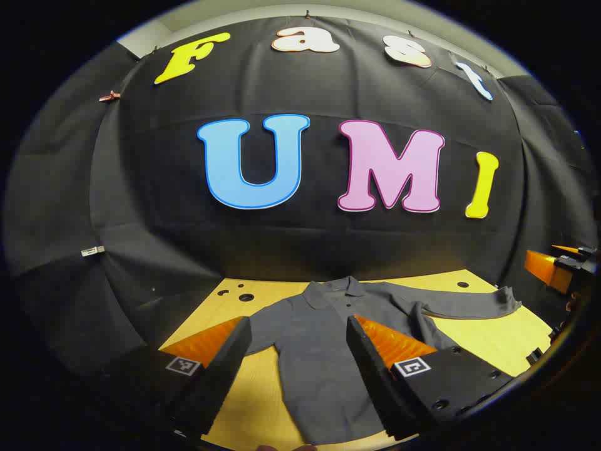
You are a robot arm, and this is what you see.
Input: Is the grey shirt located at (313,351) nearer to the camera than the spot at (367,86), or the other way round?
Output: the grey shirt located at (313,351)
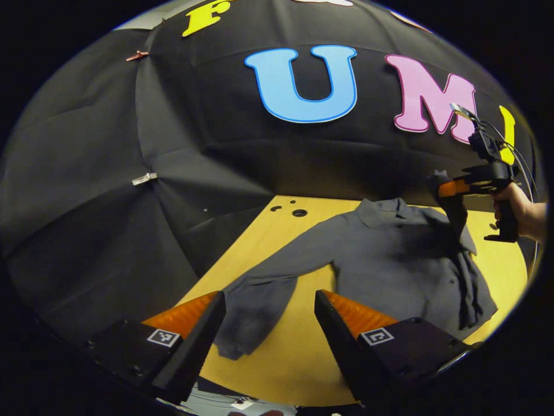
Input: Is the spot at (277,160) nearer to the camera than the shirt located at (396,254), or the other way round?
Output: the shirt located at (396,254)
